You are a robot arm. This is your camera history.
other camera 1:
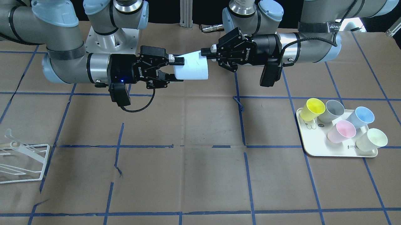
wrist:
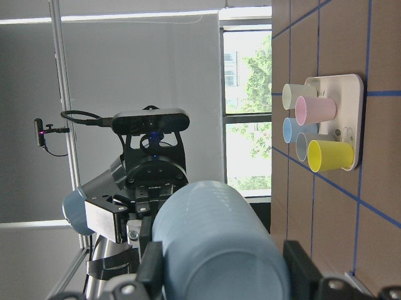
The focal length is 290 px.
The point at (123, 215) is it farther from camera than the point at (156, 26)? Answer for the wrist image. No
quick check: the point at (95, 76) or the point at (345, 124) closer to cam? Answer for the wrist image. The point at (345, 124)
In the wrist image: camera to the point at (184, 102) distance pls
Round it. 8 ft
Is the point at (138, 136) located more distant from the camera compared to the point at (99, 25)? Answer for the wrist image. No
